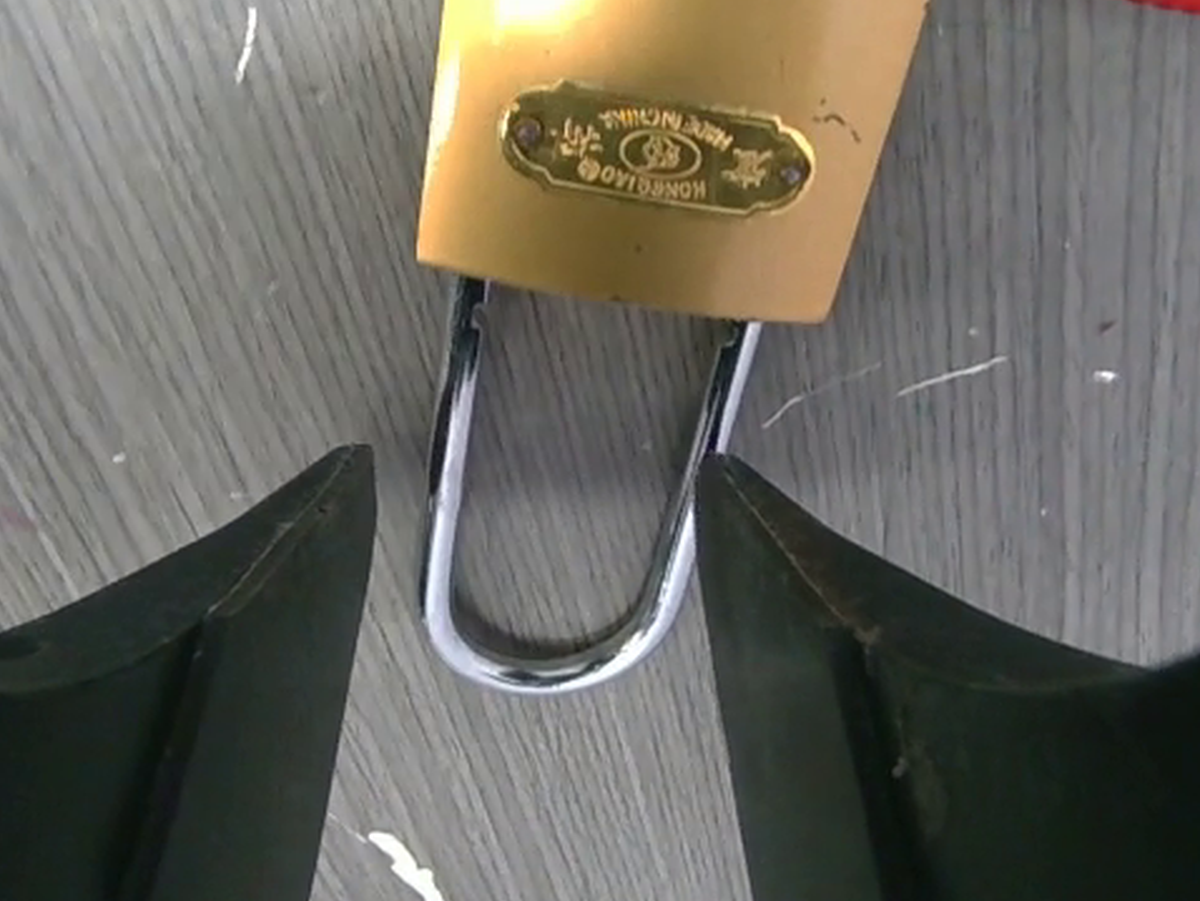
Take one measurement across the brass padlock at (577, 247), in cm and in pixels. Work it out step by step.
Actual size ~ 5.3 cm
Opposite edges: (423, 199), (809, 321)
Apparent size = sqrt((809 - 423)**2 + (321 - 199)**2) = 405 px
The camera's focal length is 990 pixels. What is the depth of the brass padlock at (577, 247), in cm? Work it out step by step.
Depth = focal length * actual size / apparent size = 990 * 5.3 / 405 = 13.0 cm
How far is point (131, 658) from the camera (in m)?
0.07
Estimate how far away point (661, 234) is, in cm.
12.5
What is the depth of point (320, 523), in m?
0.12
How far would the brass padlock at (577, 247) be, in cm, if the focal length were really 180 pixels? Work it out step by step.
Depth = focal length * actual size / apparent size = 180 * 5.3 / 405 = 2.4 cm
